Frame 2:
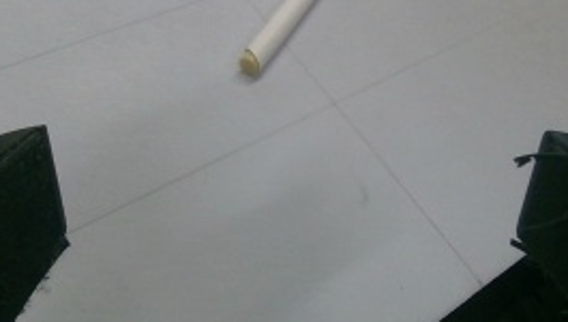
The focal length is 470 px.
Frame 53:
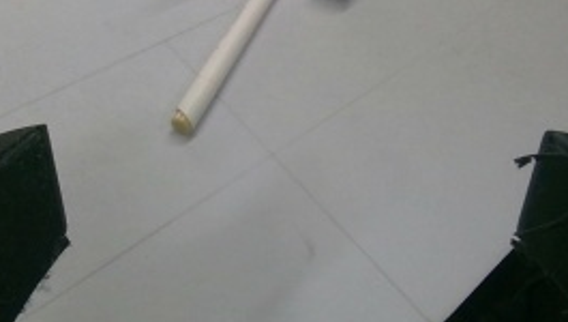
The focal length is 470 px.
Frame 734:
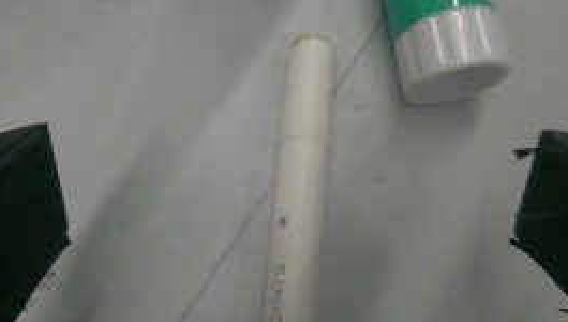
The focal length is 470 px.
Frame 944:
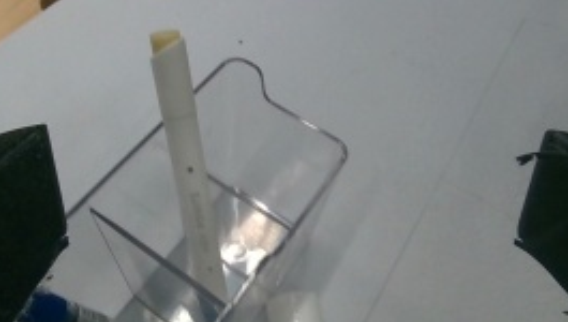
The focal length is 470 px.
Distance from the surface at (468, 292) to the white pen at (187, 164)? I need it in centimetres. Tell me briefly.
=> About 17.5cm.
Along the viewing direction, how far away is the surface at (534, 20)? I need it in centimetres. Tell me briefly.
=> It's 39.4cm away.
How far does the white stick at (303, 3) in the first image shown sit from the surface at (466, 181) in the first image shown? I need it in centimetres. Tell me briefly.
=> Just about 12.5cm.
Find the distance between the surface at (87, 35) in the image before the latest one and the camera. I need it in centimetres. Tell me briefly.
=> Close to 12.5cm.
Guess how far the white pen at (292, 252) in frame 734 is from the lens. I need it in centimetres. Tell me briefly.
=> The depth is 10.5cm.
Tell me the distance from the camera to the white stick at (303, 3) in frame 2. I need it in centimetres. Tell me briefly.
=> Roughly 25.6cm from the viewpoint.
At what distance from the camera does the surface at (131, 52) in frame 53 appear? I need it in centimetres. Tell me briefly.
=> That's 24.9cm.
